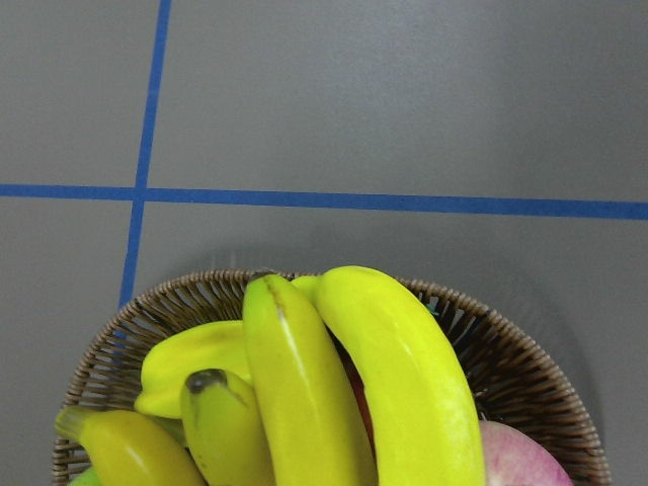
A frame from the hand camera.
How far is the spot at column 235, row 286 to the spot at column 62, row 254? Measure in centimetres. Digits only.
17.0
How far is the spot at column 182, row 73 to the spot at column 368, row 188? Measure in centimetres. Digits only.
16.8
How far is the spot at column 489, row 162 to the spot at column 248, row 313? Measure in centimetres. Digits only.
17.6
